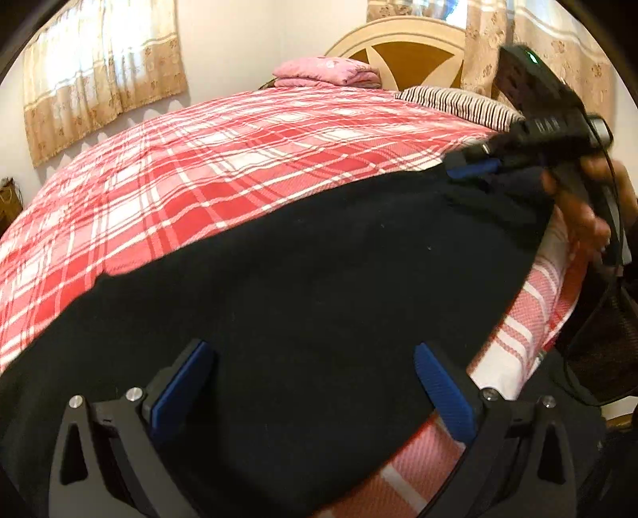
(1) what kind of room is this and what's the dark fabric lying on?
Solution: it's a bedroom, and the dark fabric is lying on a bed with a red and white plaid cover.
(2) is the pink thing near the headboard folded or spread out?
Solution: folded up
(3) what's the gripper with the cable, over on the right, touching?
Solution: the black cloth
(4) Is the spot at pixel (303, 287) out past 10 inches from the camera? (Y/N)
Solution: N
